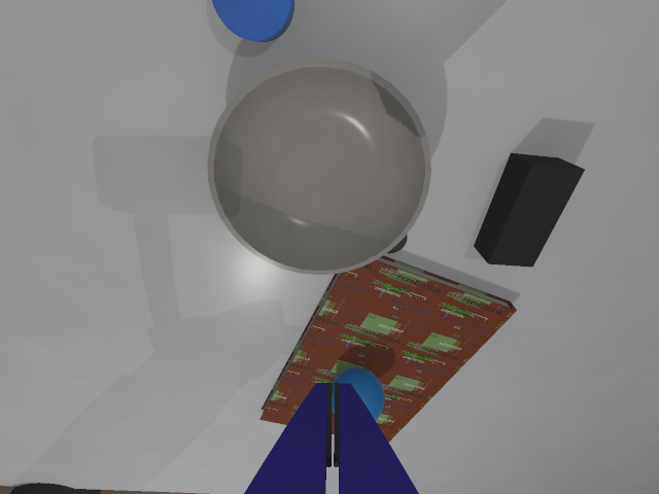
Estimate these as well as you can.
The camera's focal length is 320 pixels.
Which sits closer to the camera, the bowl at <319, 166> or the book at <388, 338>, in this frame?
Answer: bowl
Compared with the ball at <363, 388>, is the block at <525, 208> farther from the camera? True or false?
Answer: False
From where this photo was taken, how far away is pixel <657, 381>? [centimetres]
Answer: 31.0
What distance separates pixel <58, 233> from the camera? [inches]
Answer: 7.9
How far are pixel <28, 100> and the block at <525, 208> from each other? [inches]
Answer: 10.6
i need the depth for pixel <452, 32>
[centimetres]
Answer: 15.3
